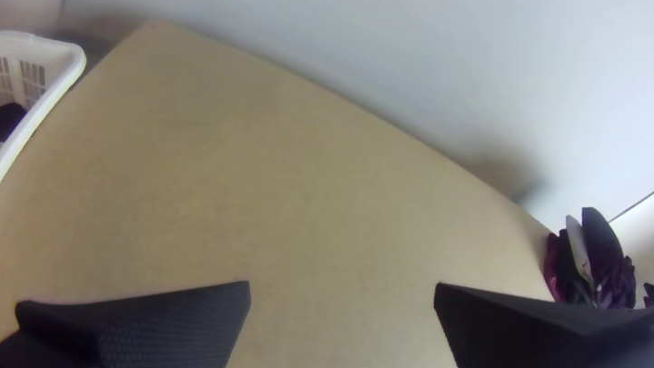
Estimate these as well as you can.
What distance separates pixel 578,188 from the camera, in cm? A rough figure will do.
77cm from the camera.

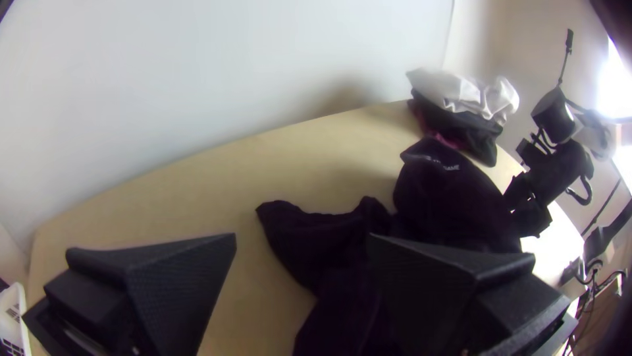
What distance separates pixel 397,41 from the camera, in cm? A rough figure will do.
60cm from the camera.

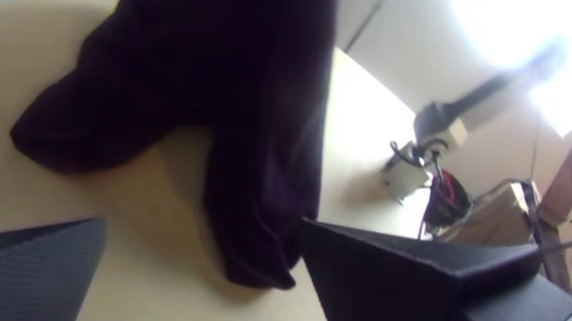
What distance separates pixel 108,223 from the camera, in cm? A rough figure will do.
27cm from the camera.

